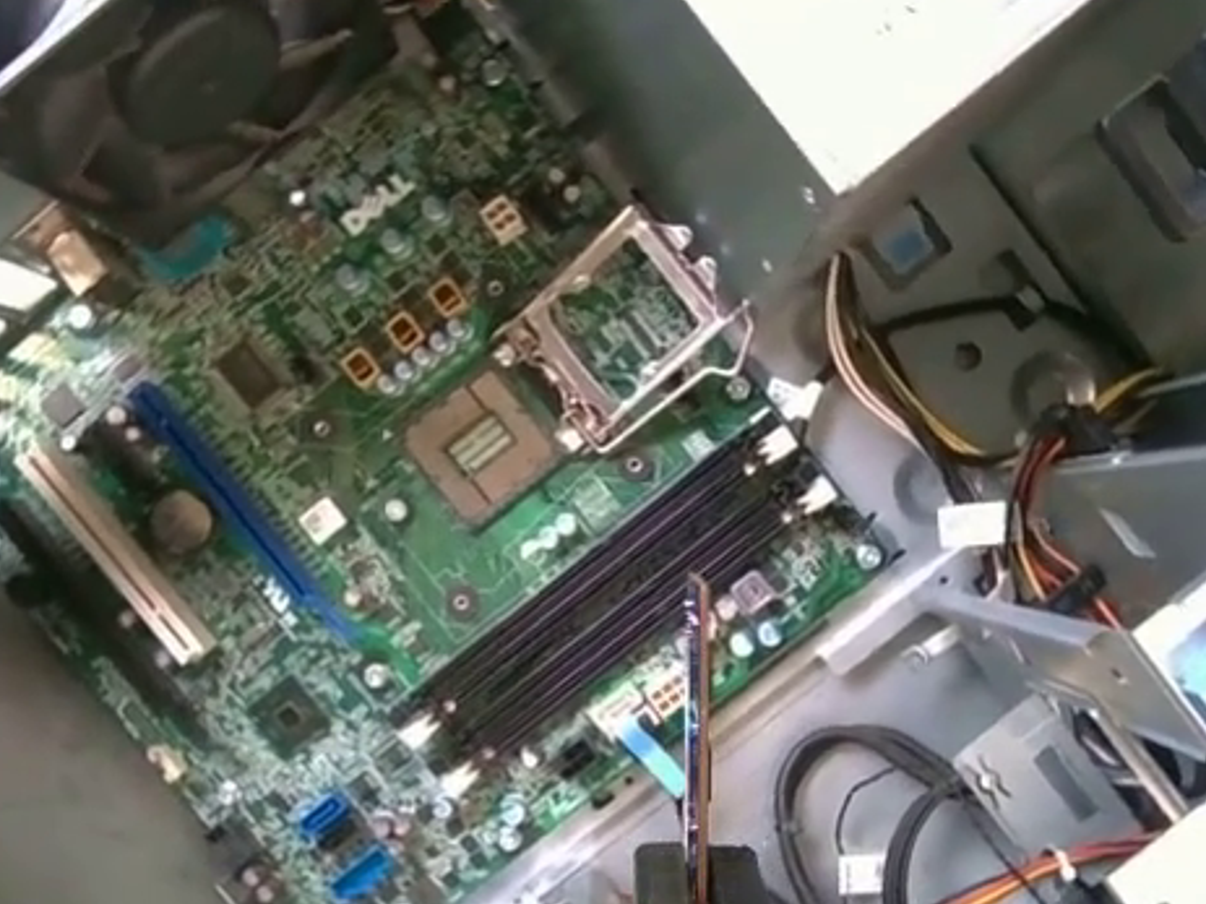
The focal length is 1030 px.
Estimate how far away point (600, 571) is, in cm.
34.5
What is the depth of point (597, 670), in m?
0.347
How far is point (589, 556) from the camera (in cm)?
34.3
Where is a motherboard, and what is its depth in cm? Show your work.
Pixel: (358, 501)
Endpoints: (127, 730), (713, 292)
Size in pixels = √((713 - 127)² + (730 - 292)²) = 732 px
Physical size ≈ 24.6 cm
Distance = focal length · physical size / size in pixels = 1030 · 24.6 / 732 = 34.6 cm
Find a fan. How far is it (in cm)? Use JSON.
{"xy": [173, 71], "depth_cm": 23.5}
